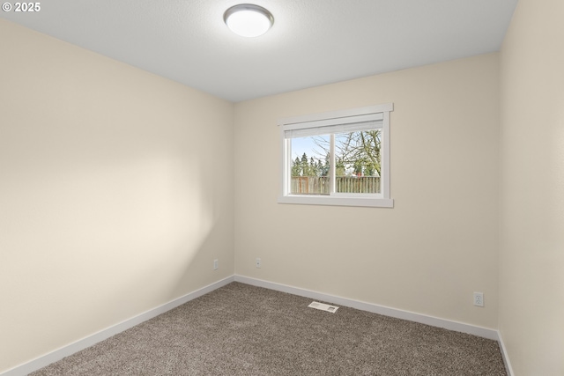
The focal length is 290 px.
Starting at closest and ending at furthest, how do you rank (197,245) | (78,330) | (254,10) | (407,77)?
(254,10)
(78,330)
(407,77)
(197,245)

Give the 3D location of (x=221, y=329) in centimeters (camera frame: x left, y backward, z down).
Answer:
(56, -270, 131)

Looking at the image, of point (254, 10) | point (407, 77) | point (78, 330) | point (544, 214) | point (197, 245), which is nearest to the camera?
point (544, 214)

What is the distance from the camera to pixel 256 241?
153 inches

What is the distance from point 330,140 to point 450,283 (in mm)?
1898

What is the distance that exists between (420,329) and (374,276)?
61cm

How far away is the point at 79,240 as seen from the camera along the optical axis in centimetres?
239

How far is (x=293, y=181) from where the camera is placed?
12.4ft

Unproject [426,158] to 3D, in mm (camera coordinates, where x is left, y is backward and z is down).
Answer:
(-1372, -2771, -284)

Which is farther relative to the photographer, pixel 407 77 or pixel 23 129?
pixel 407 77

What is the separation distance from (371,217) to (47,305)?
2.89 meters

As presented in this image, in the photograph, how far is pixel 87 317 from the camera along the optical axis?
2.45m

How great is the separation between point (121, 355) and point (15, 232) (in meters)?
1.20

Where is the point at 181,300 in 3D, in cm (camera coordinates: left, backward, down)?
(113, -330, 127)

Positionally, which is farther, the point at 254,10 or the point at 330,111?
the point at 330,111

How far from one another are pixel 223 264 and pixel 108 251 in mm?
1567

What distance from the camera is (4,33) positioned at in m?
1.98

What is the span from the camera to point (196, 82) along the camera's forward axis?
3.23 meters

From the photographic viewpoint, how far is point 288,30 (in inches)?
84.5

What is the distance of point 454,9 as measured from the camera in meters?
1.89

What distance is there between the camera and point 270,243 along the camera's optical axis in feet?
12.4

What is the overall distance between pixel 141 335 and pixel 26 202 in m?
1.43

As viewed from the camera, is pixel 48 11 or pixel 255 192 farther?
pixel 255 192
